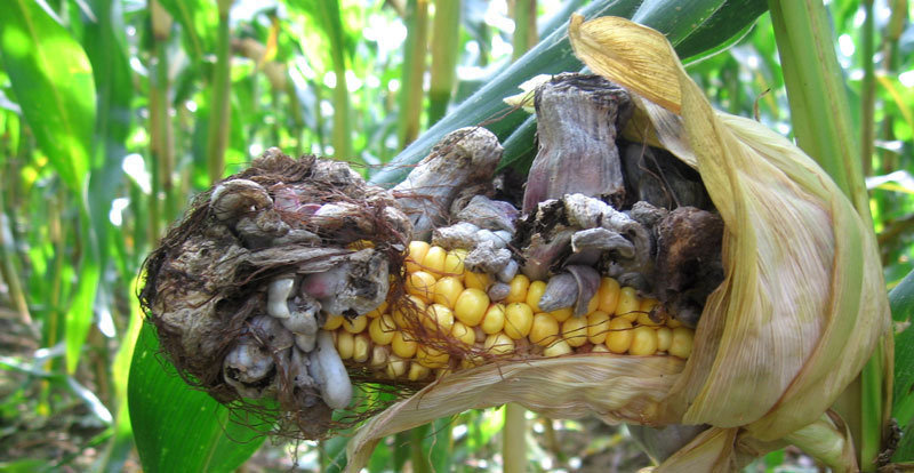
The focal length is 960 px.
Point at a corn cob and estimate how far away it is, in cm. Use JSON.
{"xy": [495, 327], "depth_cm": 26.5}
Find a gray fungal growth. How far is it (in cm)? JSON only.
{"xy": [360, 243], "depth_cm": 26.2}
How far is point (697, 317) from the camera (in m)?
0.264
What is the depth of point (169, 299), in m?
0.251
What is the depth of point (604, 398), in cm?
26.9
